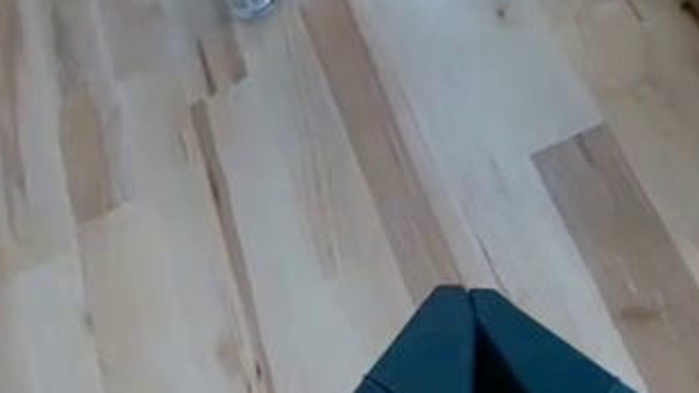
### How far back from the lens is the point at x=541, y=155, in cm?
38.5cm.

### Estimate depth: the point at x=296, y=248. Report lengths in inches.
16.1in.

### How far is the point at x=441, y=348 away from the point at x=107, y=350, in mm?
The distance is about 376mm.

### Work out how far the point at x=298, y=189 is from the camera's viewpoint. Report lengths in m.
I'd estimate 0.422m.

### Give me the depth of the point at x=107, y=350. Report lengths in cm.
It's 42.2cm away.

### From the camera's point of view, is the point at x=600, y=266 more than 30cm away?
yes

